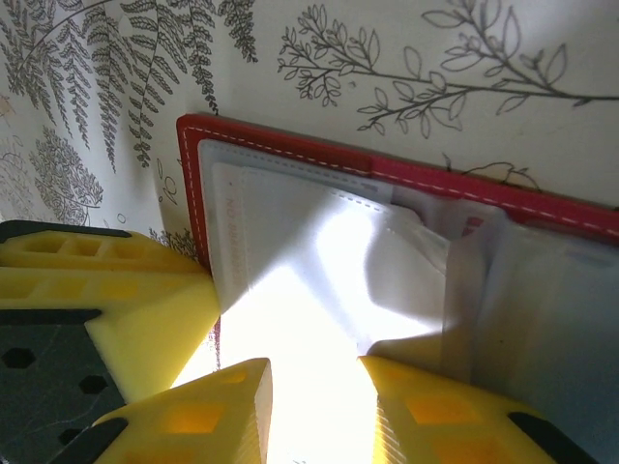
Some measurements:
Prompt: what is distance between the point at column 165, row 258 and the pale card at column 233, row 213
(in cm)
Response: Around 3.9 cm.

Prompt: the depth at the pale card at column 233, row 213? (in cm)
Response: 10.1 cm from the camera.

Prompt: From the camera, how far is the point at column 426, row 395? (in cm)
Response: Estimated at 7.1 cm.

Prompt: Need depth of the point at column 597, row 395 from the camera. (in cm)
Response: It's roughly 6.4 cm from the lens.

